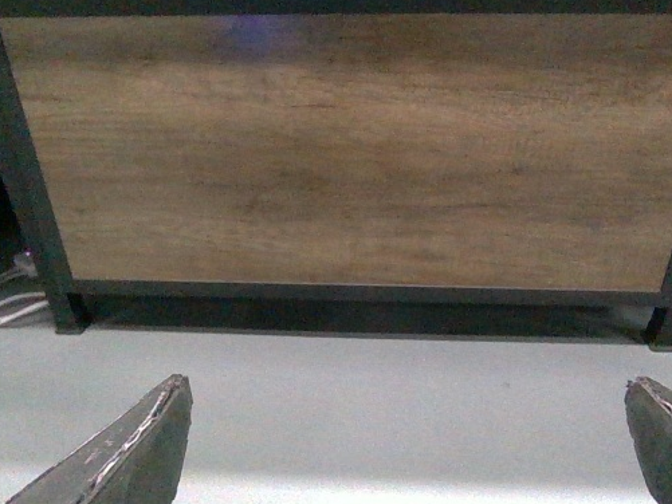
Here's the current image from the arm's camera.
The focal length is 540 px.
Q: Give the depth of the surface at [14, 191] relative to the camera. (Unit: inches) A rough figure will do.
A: I'd say 34 inches.
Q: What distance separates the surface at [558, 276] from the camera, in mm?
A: Approximately 839 millimetres.
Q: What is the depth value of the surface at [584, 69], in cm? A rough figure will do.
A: The surface at [584, 69] sits about 69 centimetres away.
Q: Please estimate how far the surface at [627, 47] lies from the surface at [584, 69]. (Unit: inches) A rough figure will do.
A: It's about 2 inches.
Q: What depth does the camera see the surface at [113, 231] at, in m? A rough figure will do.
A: Approximately 0.87 metres.
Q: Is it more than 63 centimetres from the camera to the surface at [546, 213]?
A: yes
